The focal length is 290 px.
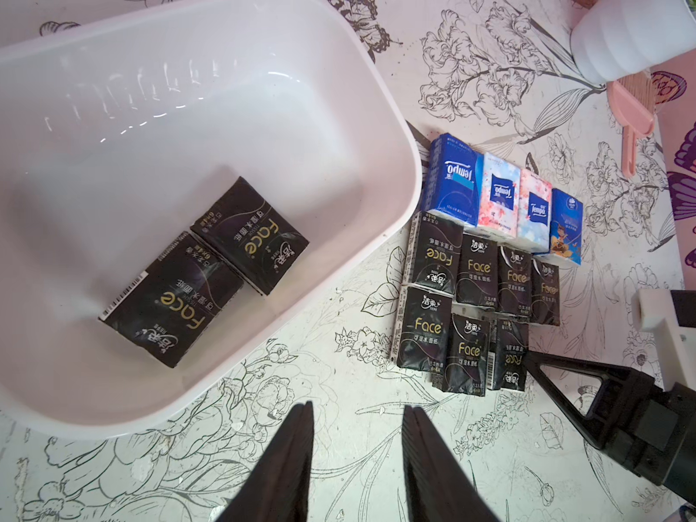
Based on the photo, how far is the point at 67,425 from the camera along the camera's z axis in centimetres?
12.7

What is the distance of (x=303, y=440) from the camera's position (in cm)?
8.2

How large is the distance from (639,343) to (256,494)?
1.789 feet

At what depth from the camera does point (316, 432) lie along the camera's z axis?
0.740ft

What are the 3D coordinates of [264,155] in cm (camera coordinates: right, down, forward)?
(-6.4, -7.6, 22.8)

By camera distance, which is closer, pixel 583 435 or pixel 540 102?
pixel 583 435

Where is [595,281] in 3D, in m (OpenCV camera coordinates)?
(0.326, 0.025, 0.371)

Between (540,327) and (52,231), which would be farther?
(540,327)

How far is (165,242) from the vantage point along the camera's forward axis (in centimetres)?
19.9

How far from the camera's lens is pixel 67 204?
0.183 m

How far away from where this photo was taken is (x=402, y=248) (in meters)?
0.269

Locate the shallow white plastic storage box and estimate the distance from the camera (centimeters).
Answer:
(137, 90), 17.9 centimeters

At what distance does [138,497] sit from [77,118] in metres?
0.213

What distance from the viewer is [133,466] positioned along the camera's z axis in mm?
185

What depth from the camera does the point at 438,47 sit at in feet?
1.011

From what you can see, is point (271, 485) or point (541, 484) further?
point (541, 484)

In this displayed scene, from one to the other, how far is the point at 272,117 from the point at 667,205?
633 millimetres

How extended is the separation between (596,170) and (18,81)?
564mm
